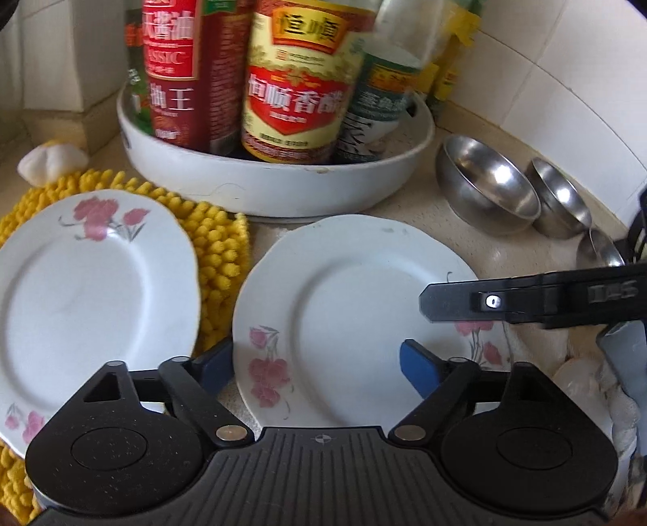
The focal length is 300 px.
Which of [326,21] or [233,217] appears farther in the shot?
[233,217]

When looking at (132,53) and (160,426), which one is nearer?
(160,426)

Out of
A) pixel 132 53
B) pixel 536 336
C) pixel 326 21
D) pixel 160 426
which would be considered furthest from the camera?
pixel 536 336

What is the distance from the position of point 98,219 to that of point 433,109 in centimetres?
35.6

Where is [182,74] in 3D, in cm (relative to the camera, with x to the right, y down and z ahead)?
(-7.1, -10.1, 11.8)

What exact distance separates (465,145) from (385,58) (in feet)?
0.503

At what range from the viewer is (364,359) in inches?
6.44

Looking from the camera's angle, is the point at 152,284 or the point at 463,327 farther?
the point at 463,327

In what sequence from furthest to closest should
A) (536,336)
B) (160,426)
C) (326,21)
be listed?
(536,336) → (326,21) → (160,426)

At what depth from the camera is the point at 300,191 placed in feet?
0.582

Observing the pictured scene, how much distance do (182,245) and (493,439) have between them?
0.162 meters

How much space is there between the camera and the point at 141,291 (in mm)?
143

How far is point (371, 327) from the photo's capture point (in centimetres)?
17.7

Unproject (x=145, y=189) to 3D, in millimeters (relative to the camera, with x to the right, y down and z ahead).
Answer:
(-121, -57, 176)

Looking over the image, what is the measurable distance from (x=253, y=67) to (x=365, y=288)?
14.7cm

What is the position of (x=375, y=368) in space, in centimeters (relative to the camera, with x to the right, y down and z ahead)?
(3.0, 5.3, 16.1)

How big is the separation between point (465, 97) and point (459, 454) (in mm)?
444

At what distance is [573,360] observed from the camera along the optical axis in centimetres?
18.6

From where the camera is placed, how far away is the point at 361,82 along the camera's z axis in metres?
0.163

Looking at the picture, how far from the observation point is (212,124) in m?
0.154

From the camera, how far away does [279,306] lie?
0.163 meters

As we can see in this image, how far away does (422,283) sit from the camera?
20.1 cm

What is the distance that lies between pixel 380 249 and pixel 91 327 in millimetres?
186
